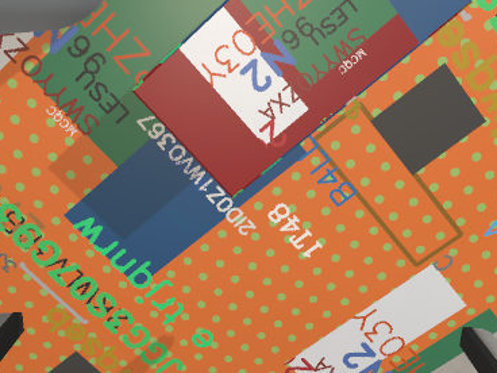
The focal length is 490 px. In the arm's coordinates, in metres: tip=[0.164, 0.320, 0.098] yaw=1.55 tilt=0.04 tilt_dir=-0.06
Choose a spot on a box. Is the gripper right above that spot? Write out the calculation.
Box: at (296, 50)
Where the gripper would land: (247, 165)
Gap right in the picture ~ 0.013 m
Gap up in the picture ~ 0.056 m
Picture right, in the arm's axes = (cos(yaw), sin(yaw)) = (cos(1.55), sin(1.55)) = (0.021, 1.000)
Picture up, in the arm's axes = (-sin(yaw), cos(yaw)) = (-1.000, 0.021)
Move = gap right * picture right + gap up * picture up = 0.013 * (0.021, 1.000) + 0.056 * (-1.000, 0.021) = (-0.056, 0.014) m
New position = tip + move = (0.164, 0.320) + (-0.056, 0.014) = (0.108, 0.334) m
Length of the move = sqrt((-0.056)**2 + 0.014**2) = 0.058 m
Lined up (within 0.02 m)? 0.058 >= 0.02, so no
